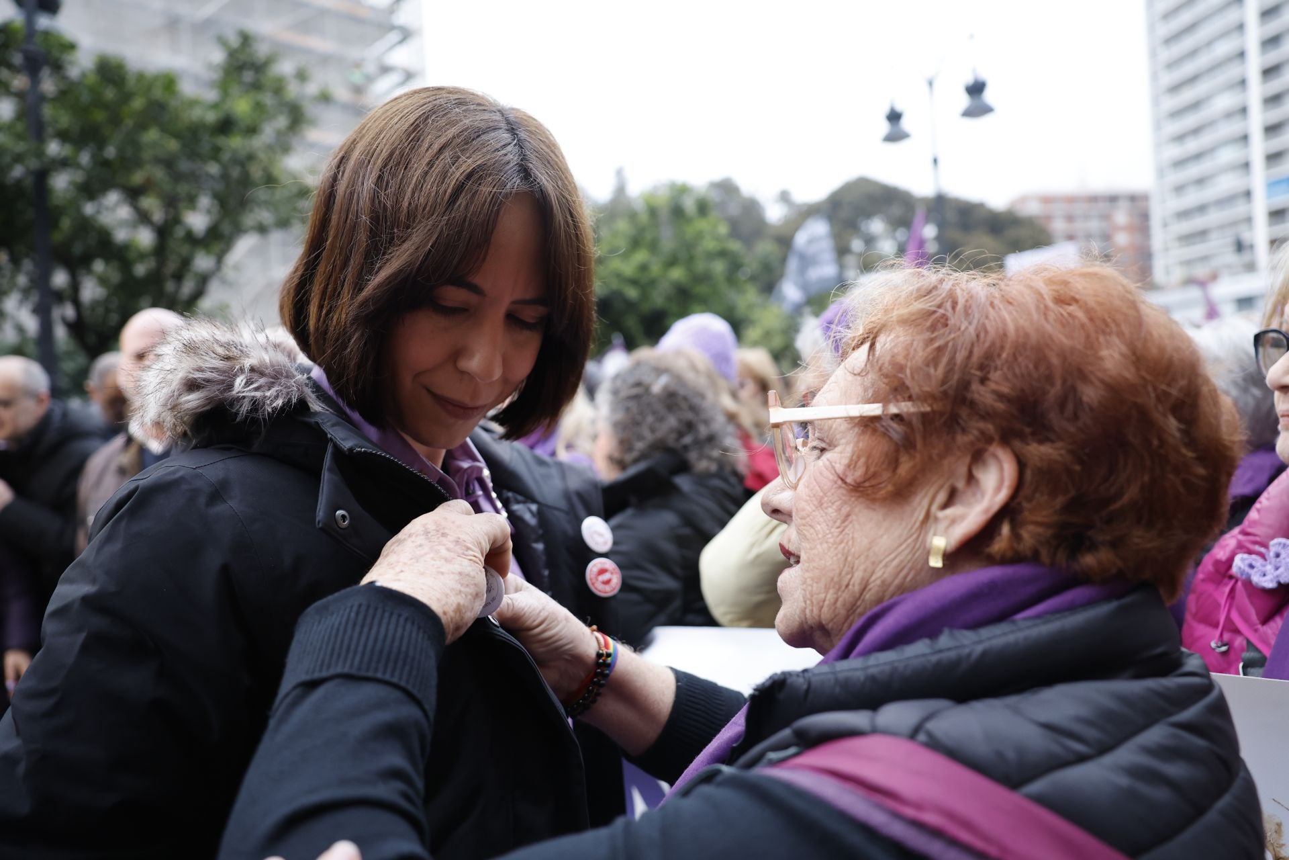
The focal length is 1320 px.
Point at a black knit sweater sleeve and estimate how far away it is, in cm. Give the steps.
Position in the image: (689, 725)
Opposite edges: (651, 775), (720, 684)
Apparent span = √((720 − 651)² + (775 − 684)²) = 114 px
Real span ≈ 7.3 cm
Distance = focal length × real span / apparent span = 1320 × 7.3 / 114 = 84.5 cm
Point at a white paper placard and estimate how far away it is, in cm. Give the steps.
Position in the image: (727, 654)
Opposite edges: (641, 652), (819, 660)
Apparent span = √((819 − 641)² + (660 − 652)²) = 178 px
Real span ≈ 14.7 cm
Distance = focal length × real span / apparent span = 1320 × 14.7 / 178 = 109.0 cm
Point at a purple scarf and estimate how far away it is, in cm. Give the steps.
Position in the image: (940, 617)
Opposite edges: (673, 787), (1126, 582)
Apparent span = √((1126 − 673)² + (787 − 582)²) = 497 px
Real span ≈ 23.9 cm
Distance = focal length × real span / apparent span = 1320 × 23.9 / 497 = 63.5 cm
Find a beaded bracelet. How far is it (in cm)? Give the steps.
Position in the image: (596, 674)
Opposite edges: (574, 718), (610, 637)
Apparent span = √((610 − 574)² + (718 − 637)²) = 89 px
Real span ≈ 5.6 cm
Distance = focal length × real span / apparent span = 1320 × 5.6 / 89 = 83.1 cm
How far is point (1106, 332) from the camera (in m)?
0.641
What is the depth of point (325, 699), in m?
0.585
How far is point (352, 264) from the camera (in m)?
0.738
